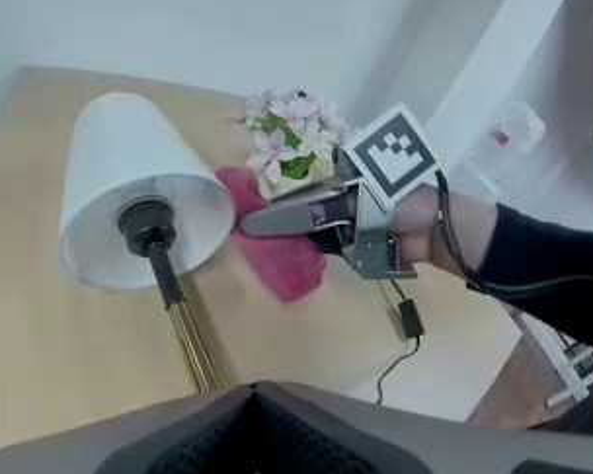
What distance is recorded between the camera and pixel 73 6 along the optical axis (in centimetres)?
46.7

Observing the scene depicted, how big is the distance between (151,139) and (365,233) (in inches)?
7.66

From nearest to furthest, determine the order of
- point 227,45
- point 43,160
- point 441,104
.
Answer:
point 43,160 → point 227,45 → point 441,104

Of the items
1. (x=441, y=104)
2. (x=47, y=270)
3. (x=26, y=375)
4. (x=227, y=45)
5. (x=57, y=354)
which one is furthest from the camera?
(x=441, y=104)

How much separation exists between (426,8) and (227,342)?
1.404m

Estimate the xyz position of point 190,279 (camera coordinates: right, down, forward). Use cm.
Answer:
(-12.5, 5.1, 32.9)

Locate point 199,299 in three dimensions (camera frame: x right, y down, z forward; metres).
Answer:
(-0.109, 0.072, 0.318)

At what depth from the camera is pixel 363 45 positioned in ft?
3.319

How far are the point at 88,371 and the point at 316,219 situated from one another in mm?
248

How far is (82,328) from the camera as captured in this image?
0.225 m

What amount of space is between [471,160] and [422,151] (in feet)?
5.669

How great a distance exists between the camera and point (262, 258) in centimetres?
29.5

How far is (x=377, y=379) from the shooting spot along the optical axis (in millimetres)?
359

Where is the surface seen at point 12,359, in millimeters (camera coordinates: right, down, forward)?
(-236, 108, 169)

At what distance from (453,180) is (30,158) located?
6.265 ft

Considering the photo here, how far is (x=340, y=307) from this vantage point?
16.59 inches

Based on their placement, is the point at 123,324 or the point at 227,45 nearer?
the point at 123,324

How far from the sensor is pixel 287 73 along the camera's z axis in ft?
3.106

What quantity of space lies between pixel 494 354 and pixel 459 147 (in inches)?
49.27

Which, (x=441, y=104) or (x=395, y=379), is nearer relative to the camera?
(x=395, y=379)

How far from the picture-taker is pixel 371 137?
23.4 cm

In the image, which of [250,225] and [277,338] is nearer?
[250,225]

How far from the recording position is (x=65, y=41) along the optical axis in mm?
513
